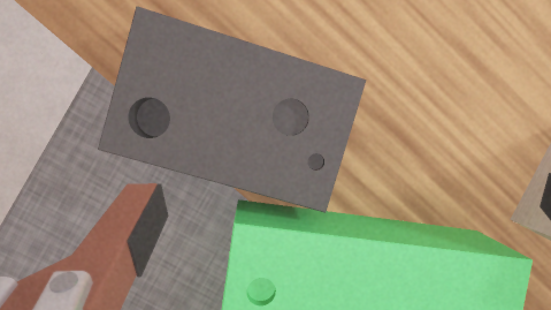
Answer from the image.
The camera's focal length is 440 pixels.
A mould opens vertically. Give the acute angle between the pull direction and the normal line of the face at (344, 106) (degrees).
0°

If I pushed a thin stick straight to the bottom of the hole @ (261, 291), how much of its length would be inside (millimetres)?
5 millimeters

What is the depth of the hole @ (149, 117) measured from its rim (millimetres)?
13 millimeters

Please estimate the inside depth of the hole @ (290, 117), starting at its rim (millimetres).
3 millimeters

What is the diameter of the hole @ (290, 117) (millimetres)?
15 millimeters

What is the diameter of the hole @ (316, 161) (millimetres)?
7 millimeters

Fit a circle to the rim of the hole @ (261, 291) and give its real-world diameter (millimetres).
11 millimeters

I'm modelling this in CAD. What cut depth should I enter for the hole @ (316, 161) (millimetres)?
3 millimeters

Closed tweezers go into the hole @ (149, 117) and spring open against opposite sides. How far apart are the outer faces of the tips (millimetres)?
16 millimeters

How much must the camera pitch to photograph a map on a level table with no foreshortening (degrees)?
6°

